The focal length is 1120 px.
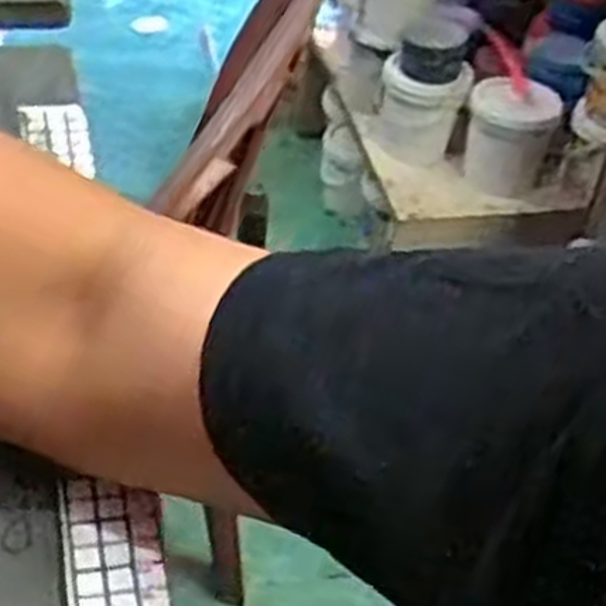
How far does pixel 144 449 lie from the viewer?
1.171 feet

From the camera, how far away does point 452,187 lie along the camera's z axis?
5.248 feet

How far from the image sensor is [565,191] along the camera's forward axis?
62.79 inches

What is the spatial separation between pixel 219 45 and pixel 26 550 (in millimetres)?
1968

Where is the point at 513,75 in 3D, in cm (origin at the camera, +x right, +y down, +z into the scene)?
(30.3, -32.7, 165.1)

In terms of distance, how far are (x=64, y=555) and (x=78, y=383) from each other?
0.061 metres

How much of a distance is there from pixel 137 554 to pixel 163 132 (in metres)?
1.731

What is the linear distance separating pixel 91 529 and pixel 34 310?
81 mm

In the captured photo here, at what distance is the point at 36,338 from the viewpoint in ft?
1.151

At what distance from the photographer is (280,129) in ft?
6.446

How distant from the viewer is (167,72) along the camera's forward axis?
6.939ft

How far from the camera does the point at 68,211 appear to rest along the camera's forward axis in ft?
1.157

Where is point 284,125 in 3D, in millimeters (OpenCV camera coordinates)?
(-33, -306, 1962)

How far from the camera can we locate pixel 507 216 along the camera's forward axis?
1.600 m

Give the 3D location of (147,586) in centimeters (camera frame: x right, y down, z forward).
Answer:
(-5.1, 9.3, 36.1)

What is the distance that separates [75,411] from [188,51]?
1.879 metres

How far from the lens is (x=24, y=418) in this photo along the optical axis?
362 millimetres
